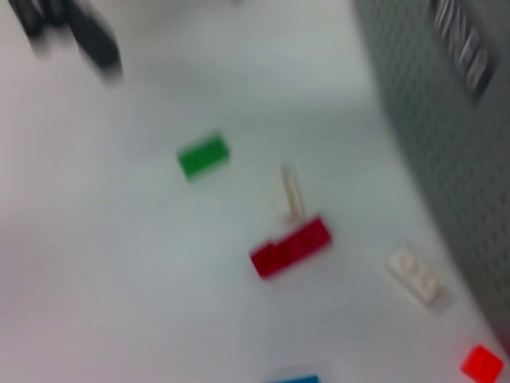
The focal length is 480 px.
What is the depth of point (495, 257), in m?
0.237
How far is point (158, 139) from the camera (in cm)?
32.6
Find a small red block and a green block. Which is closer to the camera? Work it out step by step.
Small red block: pixel (482, 366), depth ≈ 25.6 cm
Green block: pixel (208, 153), depth ≈ 31.7 cm
Depths: 25.6 < 31.7
Answer: small red block
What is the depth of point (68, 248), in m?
0.293
